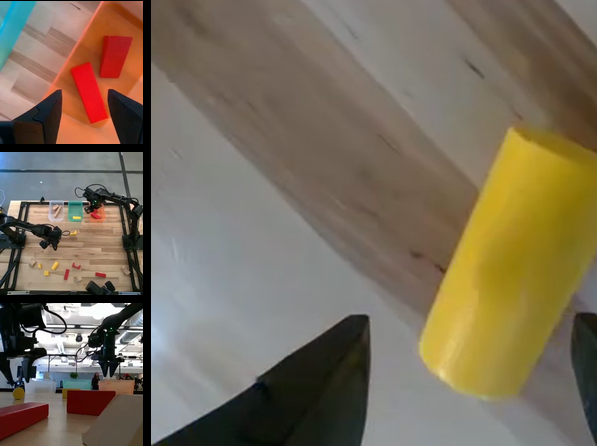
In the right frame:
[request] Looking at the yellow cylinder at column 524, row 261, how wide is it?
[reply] around 2.9 centimetres
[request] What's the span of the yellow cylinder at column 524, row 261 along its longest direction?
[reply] around 6.3 centimetres
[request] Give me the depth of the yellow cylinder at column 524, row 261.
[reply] around 11.3 centimetres
